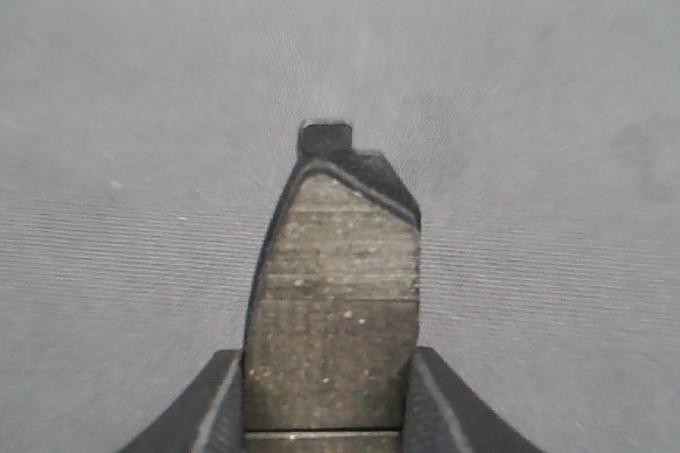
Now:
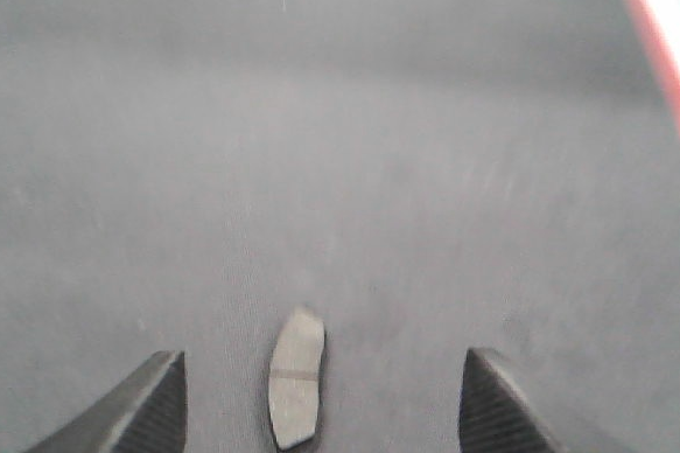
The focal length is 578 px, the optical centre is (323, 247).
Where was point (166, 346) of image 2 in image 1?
[154, 216]
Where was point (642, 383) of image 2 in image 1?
out of view
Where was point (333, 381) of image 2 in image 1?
hidden
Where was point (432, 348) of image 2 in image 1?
[514, 186]
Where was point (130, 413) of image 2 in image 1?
on the gripper
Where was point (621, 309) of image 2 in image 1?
out of view
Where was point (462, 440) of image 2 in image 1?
on the gripper
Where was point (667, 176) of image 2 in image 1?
out of view
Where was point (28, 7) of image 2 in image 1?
out of view
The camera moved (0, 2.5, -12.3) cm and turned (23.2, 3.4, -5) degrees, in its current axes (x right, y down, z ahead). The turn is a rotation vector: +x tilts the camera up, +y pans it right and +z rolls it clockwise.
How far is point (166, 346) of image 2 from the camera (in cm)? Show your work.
Same point in image 1: (154, 216)
Lens distortion: small
Corrected for the turn = (154, 216) rotated by (-23.2, -3.4, 5) degrees = (97, 442)
Disparity in y = 442 - 346 = 96 px
Pixels from centre = 442 - 247 = 195 px
Depth = (focal length * move down - pixels from centre * move ahead) / disparity = (578 * 2.5 - 195 * (-12.3)) / 96 = (1445 - (-2398.5)) / 96 = 3843.5 / 96 = 40.0 cm
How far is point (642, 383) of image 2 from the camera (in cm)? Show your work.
Same point in image 1: out of view, so can't triangulate
Depth by eye: about 40.1 cm
